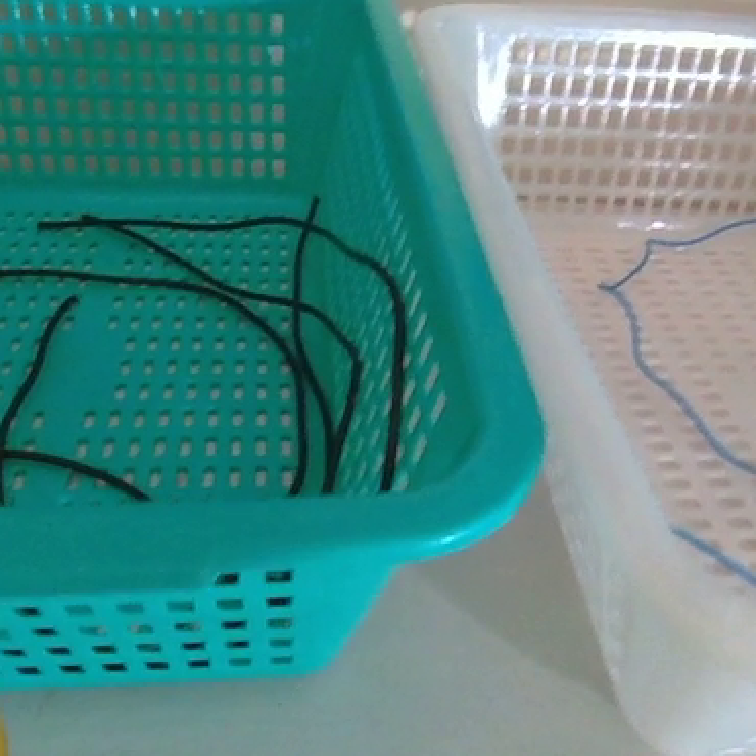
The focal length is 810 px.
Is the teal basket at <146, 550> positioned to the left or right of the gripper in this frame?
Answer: For alignment with the teal basket at <146, 550>, the direction of travel is left.
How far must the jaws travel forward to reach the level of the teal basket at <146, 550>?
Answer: In the pointing direction, the distance still to close between the jaws and the teal basket at <146, 550> is 1.6 inches.
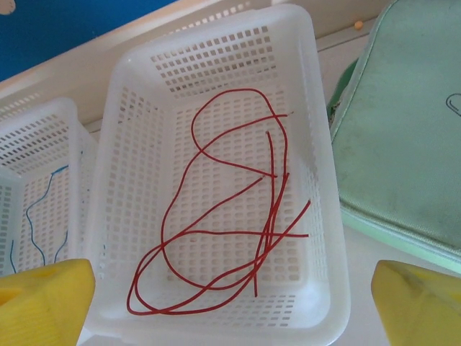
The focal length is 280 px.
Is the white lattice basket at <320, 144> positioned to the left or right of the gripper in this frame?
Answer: For alignment with the white lattice basket at <320, 144>, the direction of travel is right.
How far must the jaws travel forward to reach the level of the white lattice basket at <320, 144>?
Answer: In the pointing direction, the distance still to close between the jaws and the white lattice basket at <320, 144> is 6.8 inches.
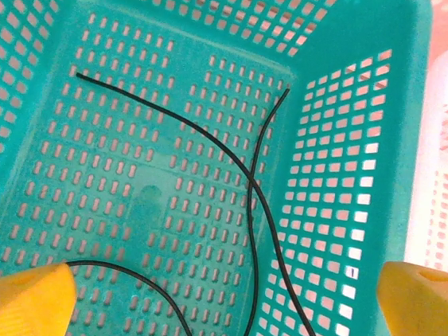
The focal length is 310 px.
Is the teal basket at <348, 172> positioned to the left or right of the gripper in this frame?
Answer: For alignment with the teal basket at <348, 172>, the direction of travel is right.
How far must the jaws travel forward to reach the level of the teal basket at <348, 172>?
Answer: In the pointing direction, the distance still to close between the jaws and the teal basket at <348, 172> is 4.2 inches.
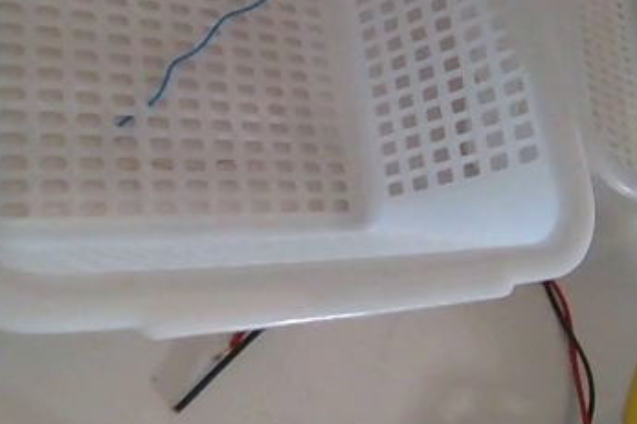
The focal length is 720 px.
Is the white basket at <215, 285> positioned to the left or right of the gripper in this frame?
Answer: For alignment with the white basket at <215, 285>, the direction of travel is left.
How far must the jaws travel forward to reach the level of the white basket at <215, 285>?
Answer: In the pointing direction, the distance still to close between the jaws and the white basket at <215, 285> is 3.6 inches.
